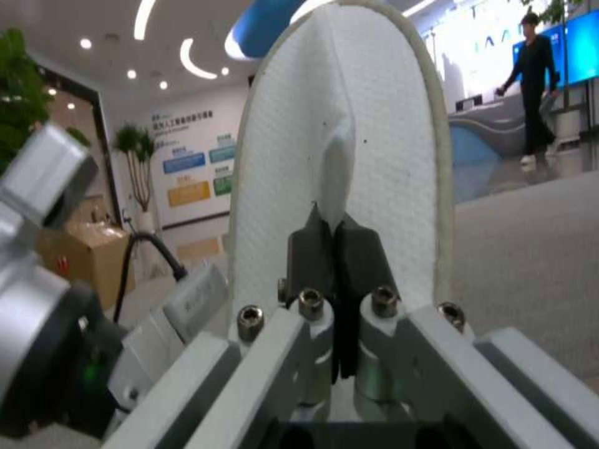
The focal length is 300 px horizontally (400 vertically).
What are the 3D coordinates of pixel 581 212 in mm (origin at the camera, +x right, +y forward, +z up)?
(1548, 1609, 46)

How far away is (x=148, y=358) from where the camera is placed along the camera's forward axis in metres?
0.15

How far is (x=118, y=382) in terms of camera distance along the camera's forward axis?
14.6 cm

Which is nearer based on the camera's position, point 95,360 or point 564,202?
point 95,360

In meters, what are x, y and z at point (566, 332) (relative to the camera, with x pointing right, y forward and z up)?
(0.747, 0.818, -0.226)

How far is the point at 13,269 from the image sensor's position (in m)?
0.14

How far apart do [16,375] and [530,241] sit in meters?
1.81

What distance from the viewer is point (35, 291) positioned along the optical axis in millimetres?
145

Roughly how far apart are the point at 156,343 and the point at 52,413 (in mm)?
48

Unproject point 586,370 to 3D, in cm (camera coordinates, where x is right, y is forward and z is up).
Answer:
(66.8, 68.4, -25.5)

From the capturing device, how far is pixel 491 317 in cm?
97.3

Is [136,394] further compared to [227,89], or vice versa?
[227,89]

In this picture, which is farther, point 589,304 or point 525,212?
point 525,212

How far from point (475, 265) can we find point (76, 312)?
1532mm

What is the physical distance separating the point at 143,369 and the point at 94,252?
2165 millimetres

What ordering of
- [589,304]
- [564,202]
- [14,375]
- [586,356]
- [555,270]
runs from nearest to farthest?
[14,375] < [586,356] < [589,304] < [555,270] < [564,202]

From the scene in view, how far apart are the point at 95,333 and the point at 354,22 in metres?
0.19

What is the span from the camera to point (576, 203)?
174.9 centimetres

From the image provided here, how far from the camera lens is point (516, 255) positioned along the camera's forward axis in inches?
52.65

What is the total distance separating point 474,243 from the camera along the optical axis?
1.62m

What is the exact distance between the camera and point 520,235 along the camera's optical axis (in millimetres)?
1534

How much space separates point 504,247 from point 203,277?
5.486 ft

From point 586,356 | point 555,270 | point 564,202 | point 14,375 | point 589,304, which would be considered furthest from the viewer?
point 564,202
